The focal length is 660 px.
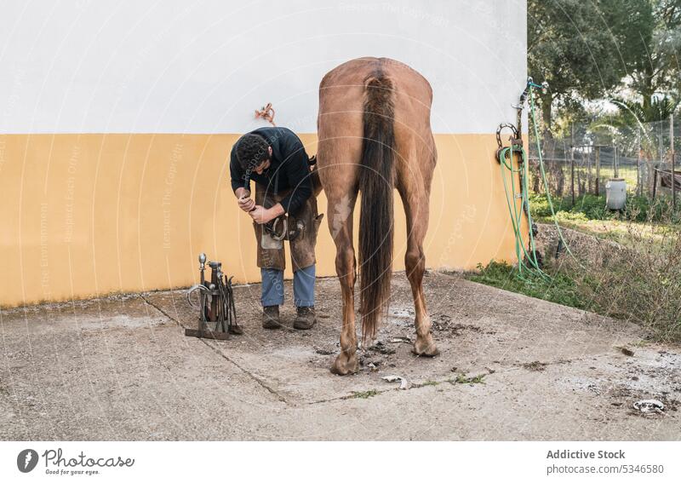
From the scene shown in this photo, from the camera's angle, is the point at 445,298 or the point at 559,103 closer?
the point at 445,298

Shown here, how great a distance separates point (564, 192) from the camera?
13.3m

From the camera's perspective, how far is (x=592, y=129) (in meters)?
16.8

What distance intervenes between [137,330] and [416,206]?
212 cm

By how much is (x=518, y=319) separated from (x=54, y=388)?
309 centimetres

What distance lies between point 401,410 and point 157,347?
5.70ft

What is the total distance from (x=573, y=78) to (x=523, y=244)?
11.5 metres

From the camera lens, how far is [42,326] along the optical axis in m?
4.53

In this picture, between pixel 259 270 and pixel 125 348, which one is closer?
pixel 125 348

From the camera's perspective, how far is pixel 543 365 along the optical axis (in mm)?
3727

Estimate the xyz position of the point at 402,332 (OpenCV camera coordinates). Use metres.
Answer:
(0.41, 0.61, 4.42)

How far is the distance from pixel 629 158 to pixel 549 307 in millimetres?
9110

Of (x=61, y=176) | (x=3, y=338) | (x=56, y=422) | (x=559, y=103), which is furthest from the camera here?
(x=559, y=103)

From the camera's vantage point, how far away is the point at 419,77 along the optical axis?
4.01 metres

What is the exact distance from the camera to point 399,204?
6.28 metres

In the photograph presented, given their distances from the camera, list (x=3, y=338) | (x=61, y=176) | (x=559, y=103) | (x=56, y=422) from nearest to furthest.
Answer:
1. (x=56, y=422)
2. (x=3, y=338)
3. (x=61, y=176)
4. (x=559, y=103)

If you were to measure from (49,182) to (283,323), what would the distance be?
214 cm

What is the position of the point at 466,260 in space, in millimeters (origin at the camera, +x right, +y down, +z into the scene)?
(1260, 187, 6559)

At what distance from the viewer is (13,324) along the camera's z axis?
4.58 metres

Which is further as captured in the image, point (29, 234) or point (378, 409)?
point (29, 234)

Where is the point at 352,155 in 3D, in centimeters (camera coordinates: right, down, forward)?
(7, -46, 355)

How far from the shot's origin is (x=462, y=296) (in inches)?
217

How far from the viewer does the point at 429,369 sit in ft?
12.1
